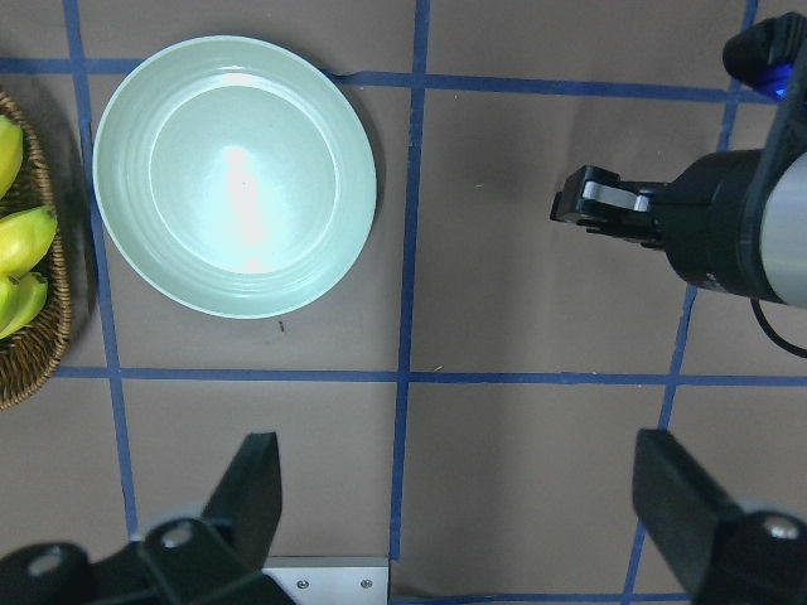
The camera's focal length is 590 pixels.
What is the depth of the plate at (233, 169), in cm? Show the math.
Real span ~ 19.5 cm
Edge pixels: (93, 177), (375, 177)
Apparent span = 375 - 93 = 282 px
Distance from the camera = focal length * real span / apparent span = 590 * 19.5 / 282 = 40.8 cm
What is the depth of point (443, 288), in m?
0.476
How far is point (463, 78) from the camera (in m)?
0.426
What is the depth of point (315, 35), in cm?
41.1
